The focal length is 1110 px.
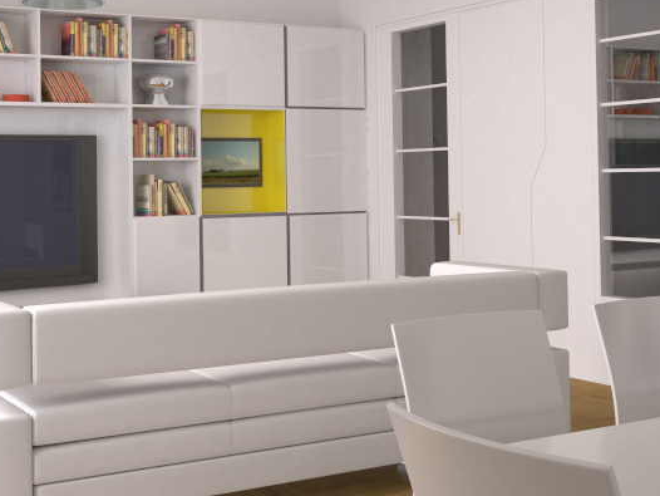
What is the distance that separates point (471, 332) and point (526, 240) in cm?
466

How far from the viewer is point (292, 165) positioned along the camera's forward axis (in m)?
8.64

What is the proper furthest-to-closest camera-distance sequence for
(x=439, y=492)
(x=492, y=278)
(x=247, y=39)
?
(x=247, y=39)
(x=492, y=278)
(x=439, y=492)

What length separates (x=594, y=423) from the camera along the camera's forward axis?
5.83 metres

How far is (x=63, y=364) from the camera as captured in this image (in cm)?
383

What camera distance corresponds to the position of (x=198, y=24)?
817cm

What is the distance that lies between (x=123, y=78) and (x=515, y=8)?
2.85 meters

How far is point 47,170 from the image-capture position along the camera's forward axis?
7.84m

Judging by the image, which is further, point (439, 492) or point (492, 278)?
point (492, 278)

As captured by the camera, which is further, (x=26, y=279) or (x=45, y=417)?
(x=26, y=279)

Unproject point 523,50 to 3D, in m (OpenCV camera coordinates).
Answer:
(1.29, -1.31, 7.33)

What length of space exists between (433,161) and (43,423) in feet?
20.5

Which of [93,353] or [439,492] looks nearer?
[439,492]

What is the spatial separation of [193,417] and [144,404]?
0.20 m

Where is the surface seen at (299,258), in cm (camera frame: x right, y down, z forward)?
(-24, 7, 870)

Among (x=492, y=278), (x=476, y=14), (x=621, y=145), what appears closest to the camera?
(x=492, y=278)

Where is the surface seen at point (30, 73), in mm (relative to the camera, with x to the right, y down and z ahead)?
(-2107, -1224, 7710)

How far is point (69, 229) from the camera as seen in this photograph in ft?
26.1

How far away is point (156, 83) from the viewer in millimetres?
8054

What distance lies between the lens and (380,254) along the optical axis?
8866 mm

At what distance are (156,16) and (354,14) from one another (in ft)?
6.01

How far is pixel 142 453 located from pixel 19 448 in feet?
1.46

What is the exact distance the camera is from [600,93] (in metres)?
6.81
